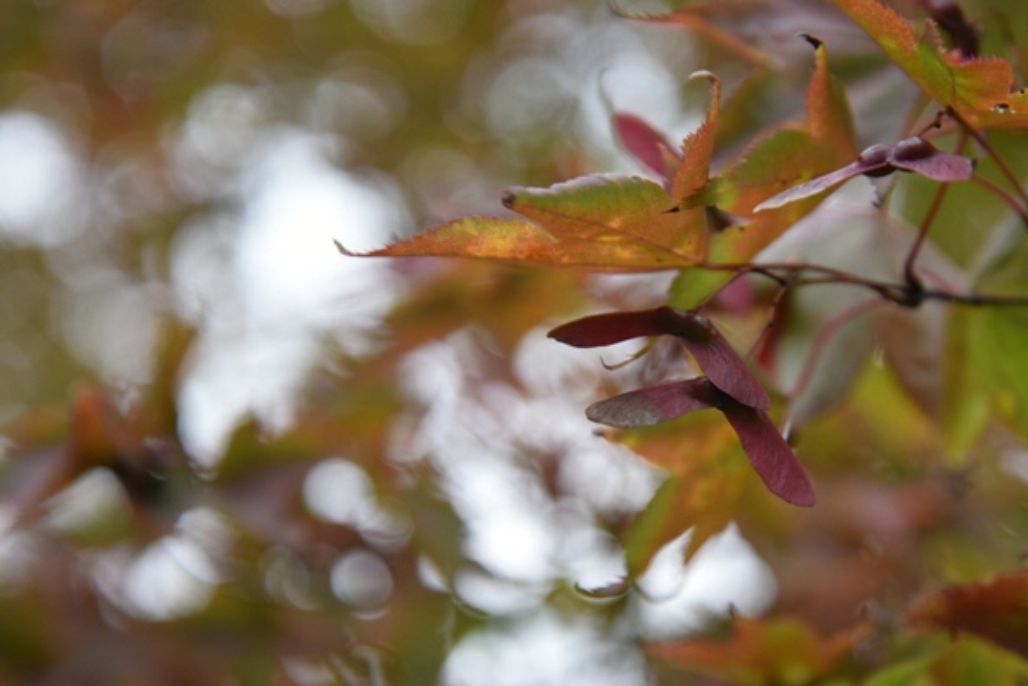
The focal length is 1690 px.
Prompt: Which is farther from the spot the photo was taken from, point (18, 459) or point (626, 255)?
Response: point (18, 459)

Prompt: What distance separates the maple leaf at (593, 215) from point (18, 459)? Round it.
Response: 5 inches

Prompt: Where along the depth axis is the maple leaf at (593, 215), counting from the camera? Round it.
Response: 8 inches

